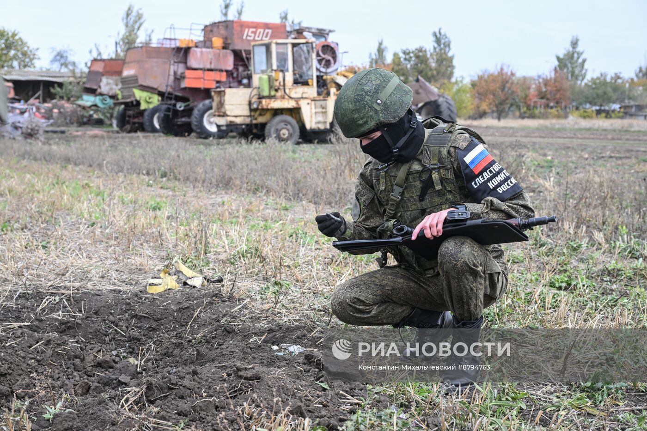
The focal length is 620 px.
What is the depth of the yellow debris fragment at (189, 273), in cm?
416.0
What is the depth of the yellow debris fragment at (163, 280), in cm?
404.7
